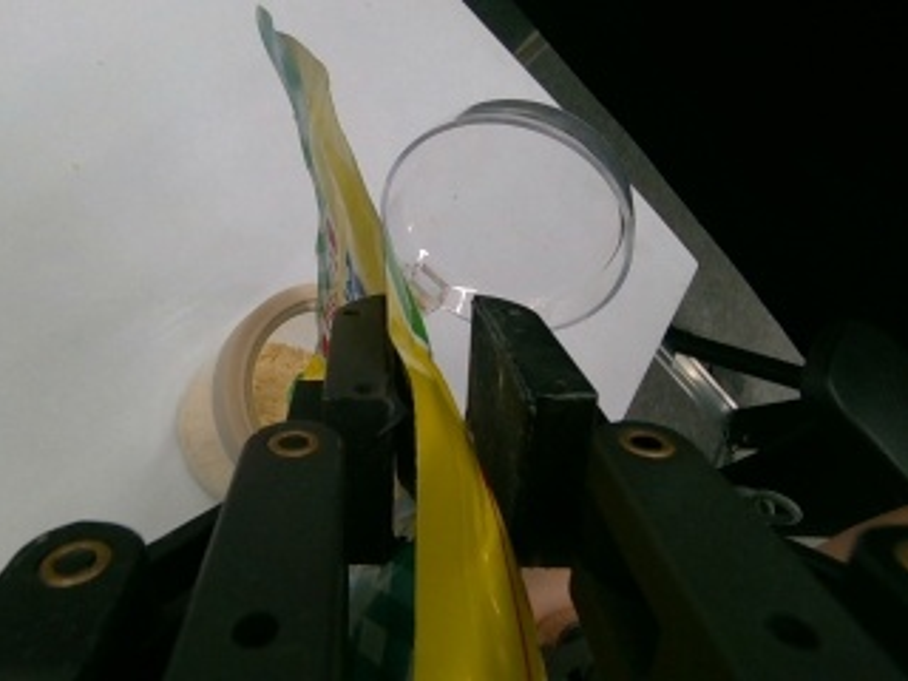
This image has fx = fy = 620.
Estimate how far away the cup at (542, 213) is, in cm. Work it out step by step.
True span ≈ 7.7 cm
Opposite edges: (381, 196), (635, 224)
Span in the image = √((635 − 381)² + (224 − 196)²) = 256 px
Depth = focal length × true span ÷ span in the image = 620 × 7.7 ÷ 256 = 18.6 cm
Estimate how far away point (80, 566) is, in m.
0.060
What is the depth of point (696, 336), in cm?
136.7
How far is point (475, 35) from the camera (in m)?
0.423
